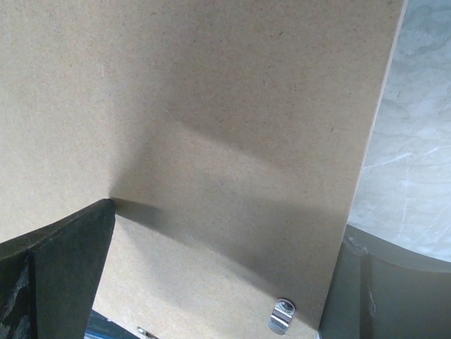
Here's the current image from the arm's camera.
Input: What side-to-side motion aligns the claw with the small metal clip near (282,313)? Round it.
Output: 0.03m to the right
